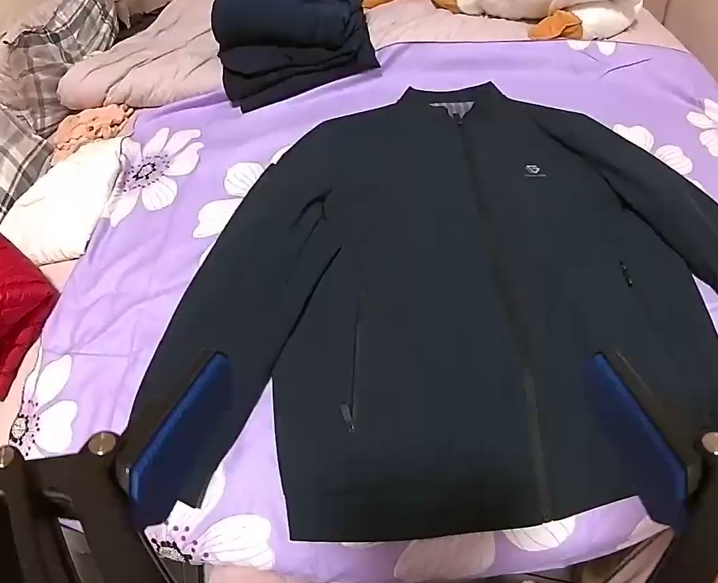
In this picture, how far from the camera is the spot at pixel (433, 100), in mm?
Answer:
648 mm.
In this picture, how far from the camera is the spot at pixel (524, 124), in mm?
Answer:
591 mm.
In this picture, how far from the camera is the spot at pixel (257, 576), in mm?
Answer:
320 mm.
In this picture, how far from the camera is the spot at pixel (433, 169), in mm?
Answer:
553 mm.
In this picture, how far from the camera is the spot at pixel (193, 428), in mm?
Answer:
91 mm.
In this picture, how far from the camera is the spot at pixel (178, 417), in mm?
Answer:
86 mm.
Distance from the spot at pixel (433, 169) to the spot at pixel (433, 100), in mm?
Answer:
181 mm.
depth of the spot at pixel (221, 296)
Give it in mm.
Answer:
460 mm.
